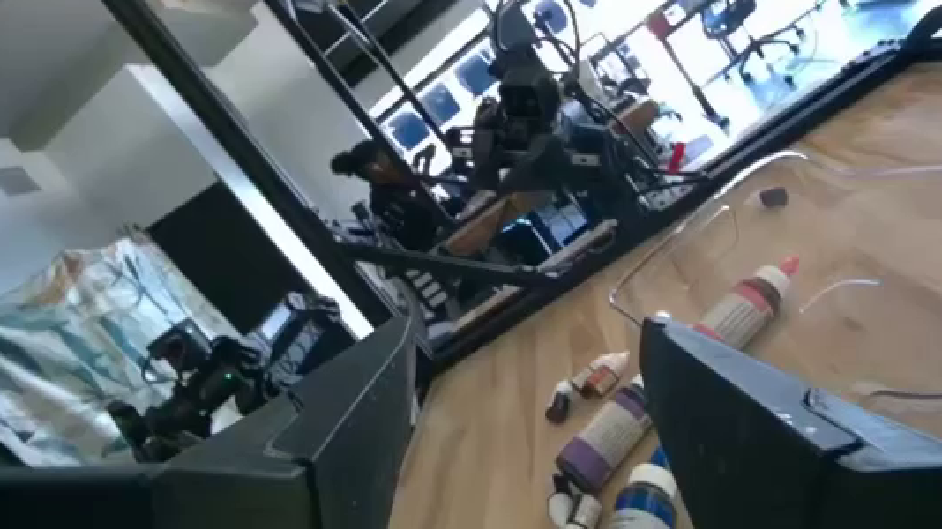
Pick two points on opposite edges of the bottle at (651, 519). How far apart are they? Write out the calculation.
Real size ≈ 3.4 cm
Endpoints: (614, 515), (674, 523)
Size in the image = √((674 − 614)² + (523 − 515)²) = 61 px
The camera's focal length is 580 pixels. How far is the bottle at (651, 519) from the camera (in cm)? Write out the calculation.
Depth = focal length × real size / size in the image = 580 × 3.4 / 61 = 32.3 cm
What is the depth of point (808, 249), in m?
0.473
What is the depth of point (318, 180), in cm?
364.3
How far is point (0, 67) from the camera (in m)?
2.793
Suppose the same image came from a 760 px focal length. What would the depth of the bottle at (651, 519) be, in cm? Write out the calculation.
Depth = focal length × real size / size in the image = 760 × 3.4 / 61 = 42.4 cm
